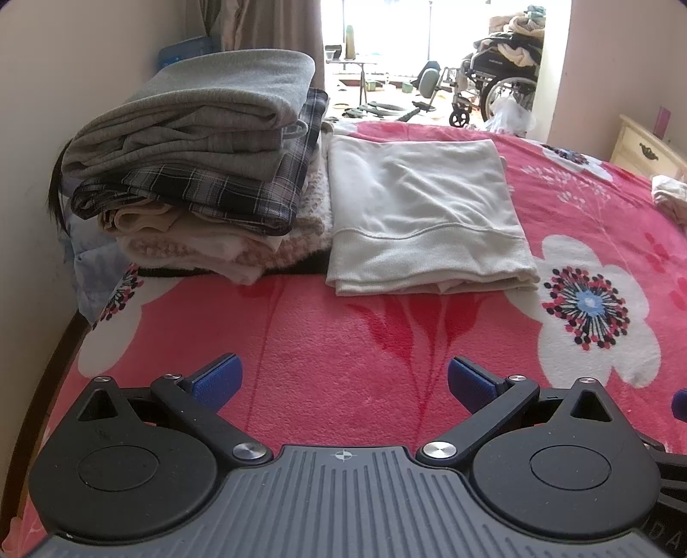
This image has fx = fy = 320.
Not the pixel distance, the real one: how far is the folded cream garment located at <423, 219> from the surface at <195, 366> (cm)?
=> Around 27.6 cm.
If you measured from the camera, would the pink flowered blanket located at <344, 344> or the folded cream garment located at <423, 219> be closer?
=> Going with the pink flowered blanket.
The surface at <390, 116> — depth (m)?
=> Somewhere near 1.317 m.
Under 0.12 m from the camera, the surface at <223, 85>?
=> no
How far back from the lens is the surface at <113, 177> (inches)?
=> 8.6 in from the camera.
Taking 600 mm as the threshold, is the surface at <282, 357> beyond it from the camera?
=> no
